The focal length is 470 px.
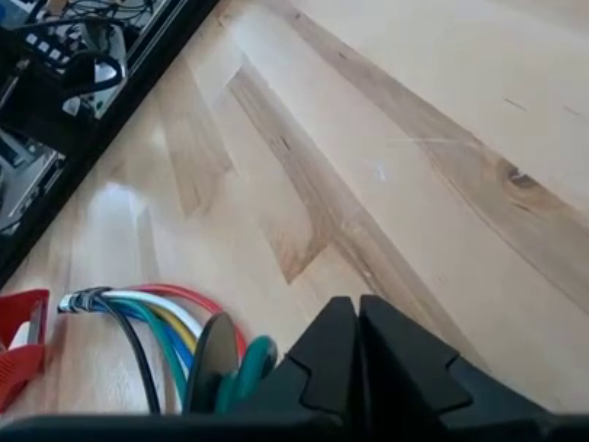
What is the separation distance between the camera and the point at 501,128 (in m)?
0.15

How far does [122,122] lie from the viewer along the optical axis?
1.501 ft

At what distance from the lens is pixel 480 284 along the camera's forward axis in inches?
5.20

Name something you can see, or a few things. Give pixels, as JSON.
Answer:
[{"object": "teal-green cord", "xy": [247, 372]}]

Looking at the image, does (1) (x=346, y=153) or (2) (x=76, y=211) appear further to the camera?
(2) (x=76, y=211)

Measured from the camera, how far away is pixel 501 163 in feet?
0.48

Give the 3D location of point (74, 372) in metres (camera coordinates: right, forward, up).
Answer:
(-0.135, 0.292, -0.094)

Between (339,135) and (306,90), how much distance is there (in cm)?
5.1

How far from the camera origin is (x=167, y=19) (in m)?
0.43

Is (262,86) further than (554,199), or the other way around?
(262,86)

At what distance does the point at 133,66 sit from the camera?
1.478 ft

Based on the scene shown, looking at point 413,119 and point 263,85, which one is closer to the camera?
point 413,119

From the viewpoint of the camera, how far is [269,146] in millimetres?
251

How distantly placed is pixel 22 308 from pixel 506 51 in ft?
1.16

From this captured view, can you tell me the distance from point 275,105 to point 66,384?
213 millimetres

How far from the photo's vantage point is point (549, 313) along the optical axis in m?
0.12

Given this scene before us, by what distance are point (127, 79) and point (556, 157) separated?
0.40 meters

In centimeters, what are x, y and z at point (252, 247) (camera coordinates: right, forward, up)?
(-1.9, 22.0, -1.3)
